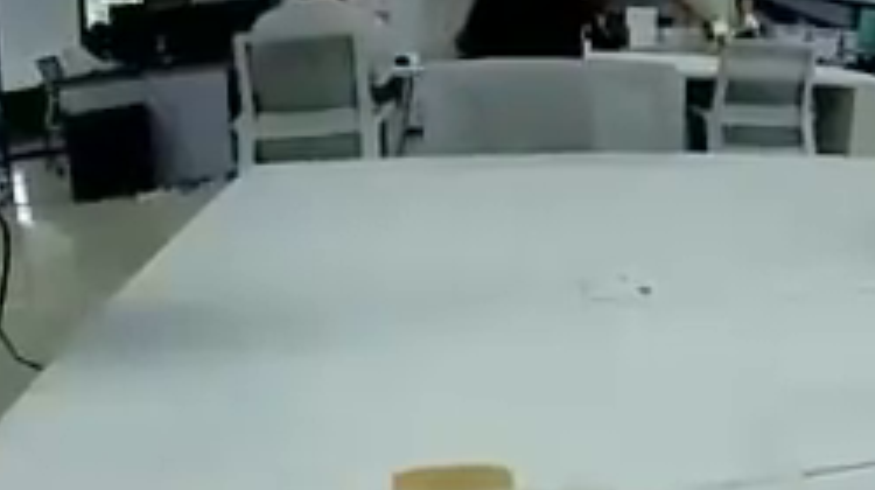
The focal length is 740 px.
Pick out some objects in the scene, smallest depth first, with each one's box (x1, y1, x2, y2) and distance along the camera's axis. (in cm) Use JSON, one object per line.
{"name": "office chair", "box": [416, 56, 598, 154], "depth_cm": 124.5}
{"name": "office chair", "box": [234, 32, 399, 168], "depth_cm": 241.3}
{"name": "office chair", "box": [704, 38, 816, 154], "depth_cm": 317.8}

